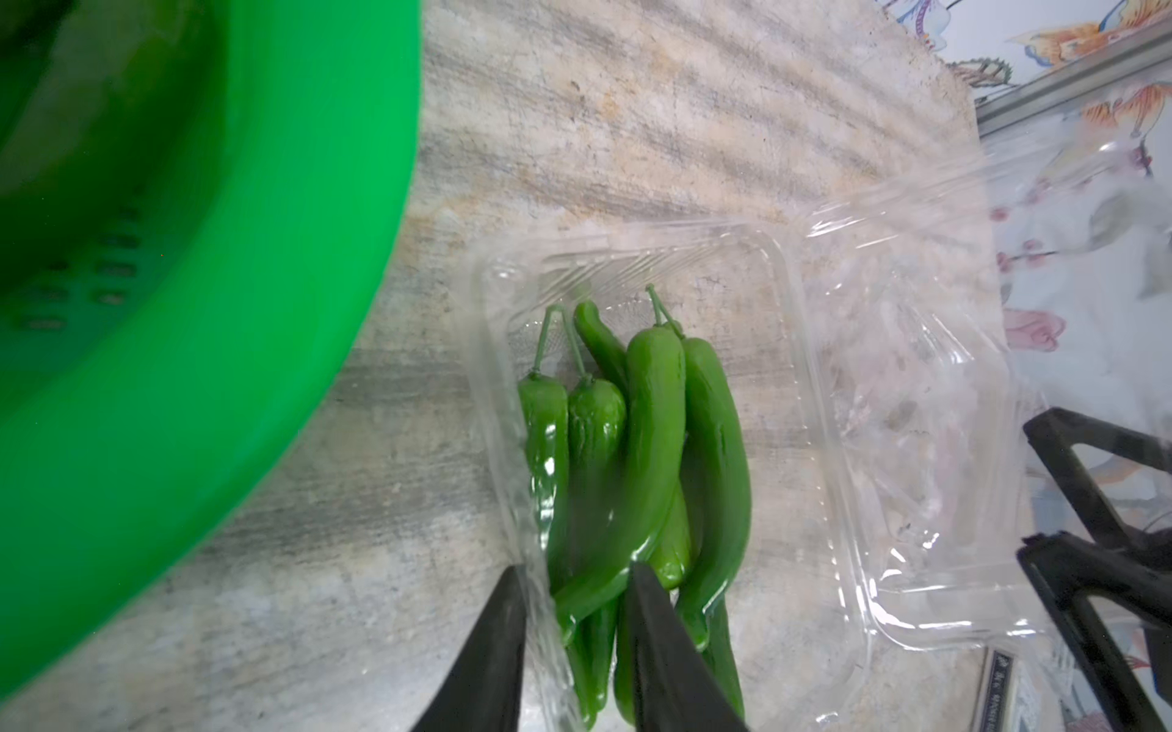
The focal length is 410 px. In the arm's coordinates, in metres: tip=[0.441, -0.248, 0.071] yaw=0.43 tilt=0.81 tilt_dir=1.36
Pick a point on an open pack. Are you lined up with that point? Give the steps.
Open pack: pixel (786, 254)
Spot straight below the gripper: (493, 533)
Gap right in the image: about 0.182 m
Gap up in the image: about 0.132 m
Image right, in the arm's axes = (cos(yaw), sin(yaw)) = (cos(0.43), sin(0.43)) = (0.909, 0.417)
Image up, in the arm's axes = (-sin(yaw), cos(yaw)) = (-0.417, 0.909)
Move = gap right * image right + gap up * image up = 0.182 * (0.909, 0.417) + 0.132 * (-0.417, 0.909) = (0.110, 0.196) m
Target = tip + move = (0.441, -0.248) + (0.110, 0.196) = (0.551, -0.052) m
Distance to move = sqrt(0.110^2 + 0.196^2) = 0.225 m
Lined up (within 0.02 m)? 0.225 >= 0.02, so no
